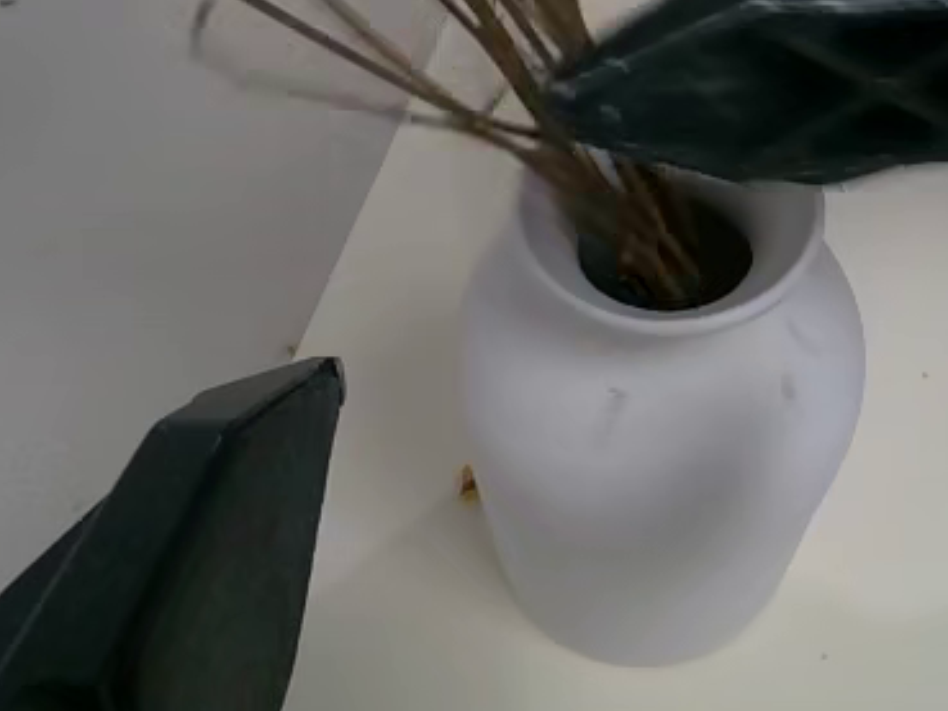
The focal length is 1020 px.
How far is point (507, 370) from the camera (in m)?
0.157
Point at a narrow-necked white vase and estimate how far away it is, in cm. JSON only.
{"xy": [658, 450], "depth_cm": 15.5}
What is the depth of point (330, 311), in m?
0.304
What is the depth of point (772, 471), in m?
0.160
